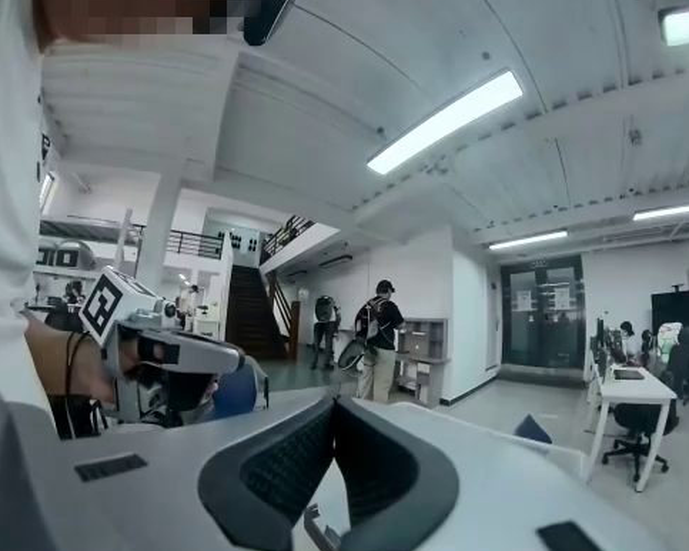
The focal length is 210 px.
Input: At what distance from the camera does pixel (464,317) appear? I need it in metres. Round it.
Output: 3.16 metres
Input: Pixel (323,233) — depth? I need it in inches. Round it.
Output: 154 inches
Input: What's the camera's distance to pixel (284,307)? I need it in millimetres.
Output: 5216 millimetres
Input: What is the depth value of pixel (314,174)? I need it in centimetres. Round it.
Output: 246 centimetres
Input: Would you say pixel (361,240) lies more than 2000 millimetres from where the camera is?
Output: Yes
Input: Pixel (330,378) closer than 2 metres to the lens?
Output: No
